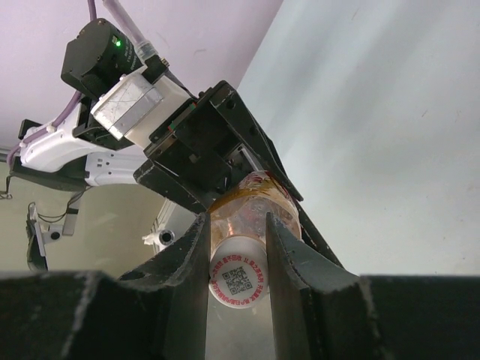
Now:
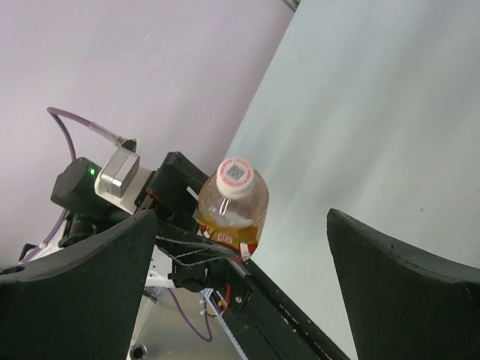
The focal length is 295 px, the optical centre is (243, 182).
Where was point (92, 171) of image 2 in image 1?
moved
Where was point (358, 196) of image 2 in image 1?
[420, 118]
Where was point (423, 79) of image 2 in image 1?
out of view
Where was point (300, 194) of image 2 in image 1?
[343, 105]
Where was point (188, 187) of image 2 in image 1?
moved
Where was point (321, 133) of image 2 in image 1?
[388, 21]
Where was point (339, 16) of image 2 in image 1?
out of view
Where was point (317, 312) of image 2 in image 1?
[338, 242]
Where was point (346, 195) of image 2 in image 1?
[402, 115]
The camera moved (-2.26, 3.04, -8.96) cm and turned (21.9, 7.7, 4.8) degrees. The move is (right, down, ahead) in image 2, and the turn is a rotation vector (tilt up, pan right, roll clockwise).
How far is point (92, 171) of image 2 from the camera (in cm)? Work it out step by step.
In image 1: it moved, so can't triangulate
Depth by eye ≈ 35.2 cm
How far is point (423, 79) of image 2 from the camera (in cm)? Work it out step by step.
In image 1: out of view, so can't triangulate
Depth by eye ≈ 49.0 cm
